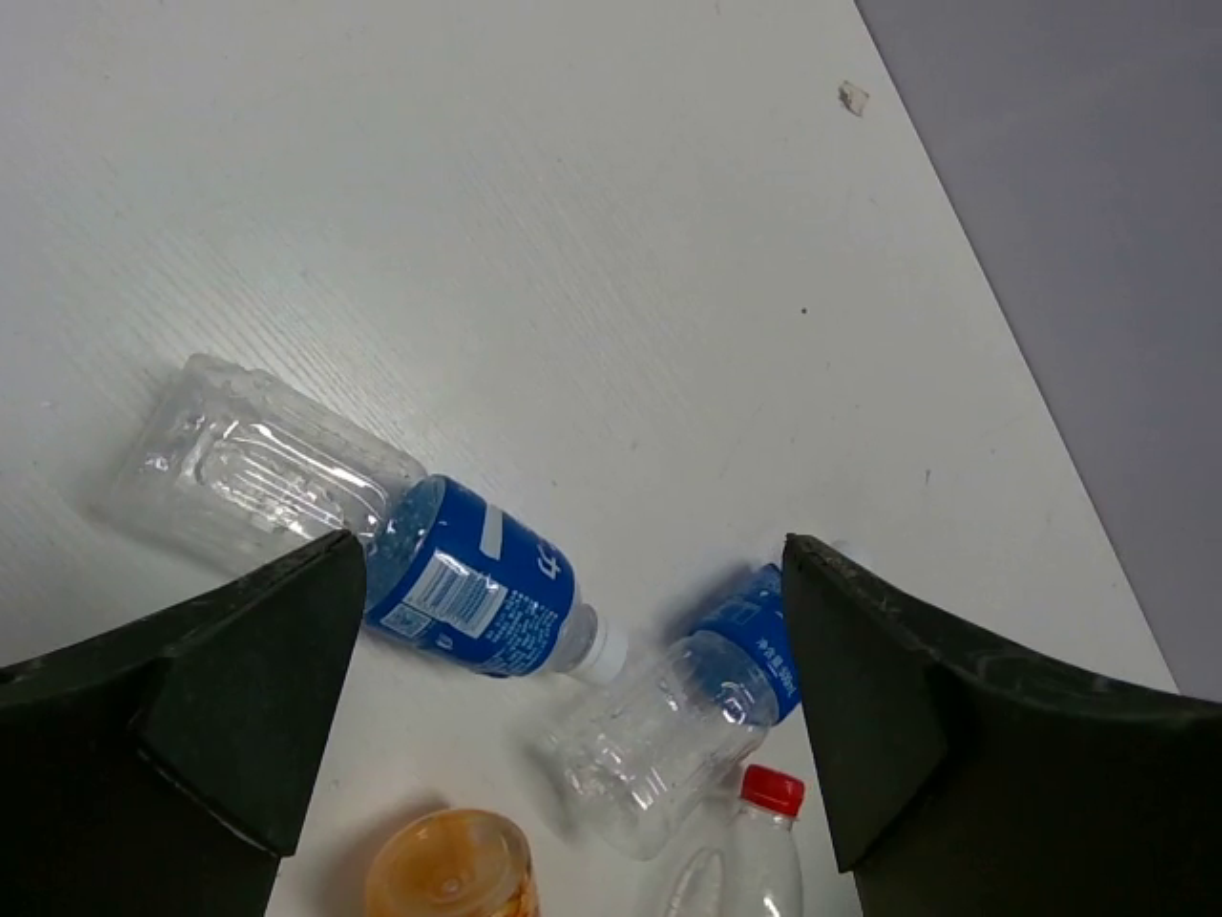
[request] The white barcode near (451, 593) less wide than 1.1 cm? (yes/no)
[reply] no
[request] How much length does the white barcode near (451, 593) have?
[reply] about 3.1 cm
[request] Say how far the red cap near (774, 791) is from the white barcode near (451, 593).
[reply] about 21.9 cm
[request] As seen in the photo, which lies farther from the camera: the red cap or the orange bottle?
[reply] the red cap
[request] How far into the scene is the white barcode near (451, 593), counting from the camera?
[reply] about 27.2 cm
